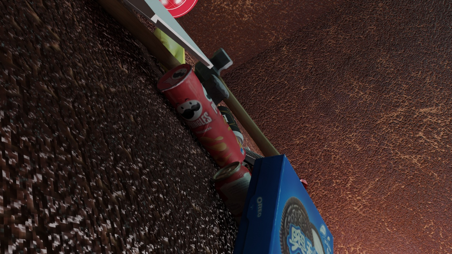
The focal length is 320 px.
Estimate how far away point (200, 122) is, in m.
0.600
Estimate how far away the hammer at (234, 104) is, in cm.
76.4
